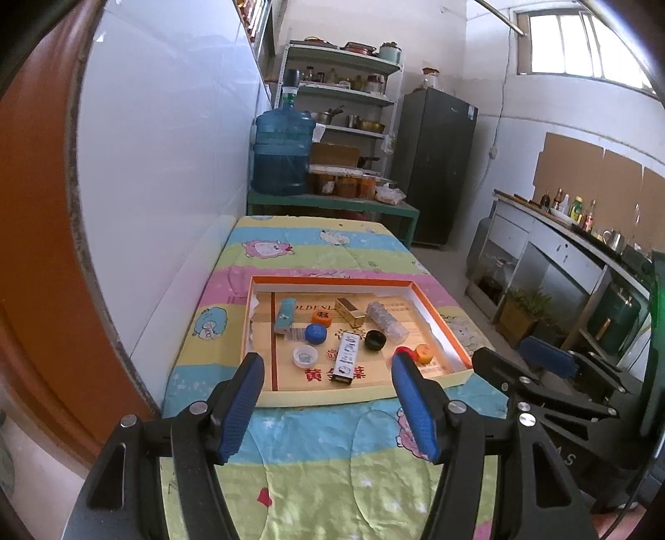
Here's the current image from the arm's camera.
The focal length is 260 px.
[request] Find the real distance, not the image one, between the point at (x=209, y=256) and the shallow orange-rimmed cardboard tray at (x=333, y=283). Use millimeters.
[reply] ~253mm
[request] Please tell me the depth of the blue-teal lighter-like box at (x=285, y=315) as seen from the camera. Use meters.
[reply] ~0.360m
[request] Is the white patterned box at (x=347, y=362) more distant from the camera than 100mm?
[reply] yes
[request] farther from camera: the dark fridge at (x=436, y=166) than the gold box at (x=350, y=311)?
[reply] yes
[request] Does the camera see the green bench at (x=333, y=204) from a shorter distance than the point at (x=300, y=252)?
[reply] no
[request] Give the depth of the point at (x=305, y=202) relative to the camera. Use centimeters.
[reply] ~106.0cm
